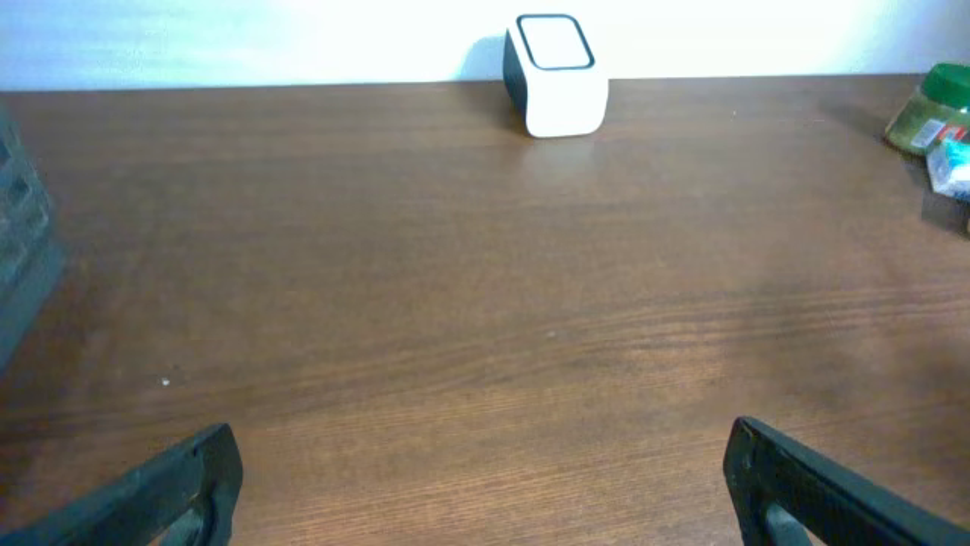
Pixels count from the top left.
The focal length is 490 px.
In the pointing direction, the distance still to close between the jaws and the grey basket located at (32,257) is 0.209 meters.
The sideways correction needed to align the end effector with the grey basket located at (32,257) is 0.287 meters left.
